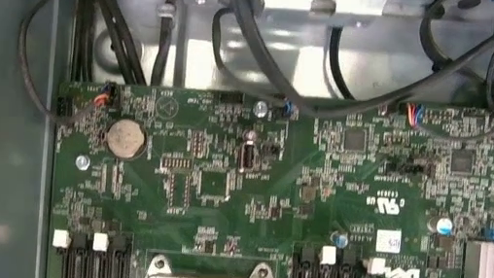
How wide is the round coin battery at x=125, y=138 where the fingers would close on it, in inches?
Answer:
0.8 inches
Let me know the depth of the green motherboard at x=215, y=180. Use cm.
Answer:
20.9 centimeters
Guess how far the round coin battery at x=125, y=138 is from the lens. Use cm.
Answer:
20.4 centimeters
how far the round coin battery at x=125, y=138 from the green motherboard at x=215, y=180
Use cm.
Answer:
5.3 centimeters
